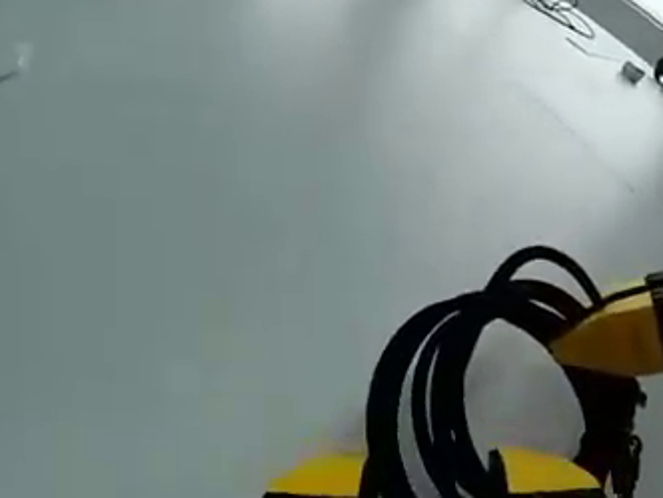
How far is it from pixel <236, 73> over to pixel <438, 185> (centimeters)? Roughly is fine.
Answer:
16 centimeters
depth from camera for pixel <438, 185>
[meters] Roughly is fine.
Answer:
0.25 meters
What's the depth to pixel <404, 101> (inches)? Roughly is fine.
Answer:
12 inches
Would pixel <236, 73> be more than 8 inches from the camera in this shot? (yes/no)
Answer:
Yes
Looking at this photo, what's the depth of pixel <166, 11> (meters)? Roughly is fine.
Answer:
0.32 meters
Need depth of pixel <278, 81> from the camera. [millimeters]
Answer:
280 millimeters
